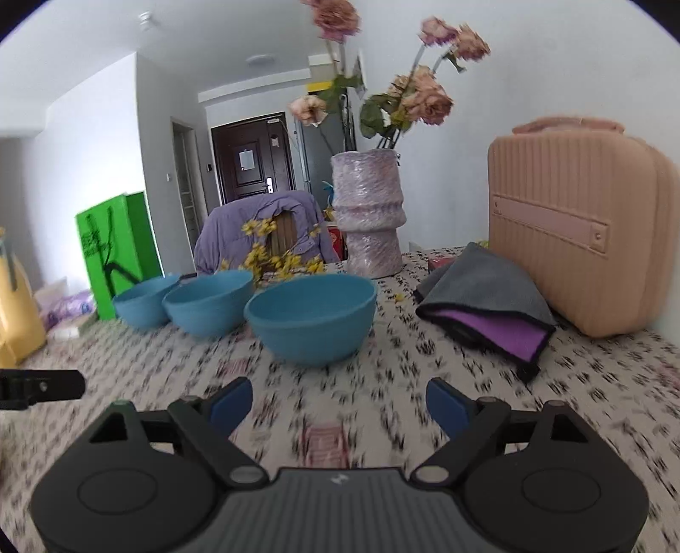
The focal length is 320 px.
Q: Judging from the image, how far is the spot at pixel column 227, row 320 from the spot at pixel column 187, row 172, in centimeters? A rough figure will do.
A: 402
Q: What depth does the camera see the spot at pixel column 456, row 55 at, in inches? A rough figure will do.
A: 17
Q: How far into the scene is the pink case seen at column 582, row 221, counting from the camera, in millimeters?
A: 258
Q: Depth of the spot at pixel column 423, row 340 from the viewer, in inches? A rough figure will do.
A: 14
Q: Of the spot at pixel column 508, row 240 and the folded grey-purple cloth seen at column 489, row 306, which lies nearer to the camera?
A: folded grey-purple cloth seen at column 489, row 306
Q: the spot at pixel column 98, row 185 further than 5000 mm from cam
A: No.
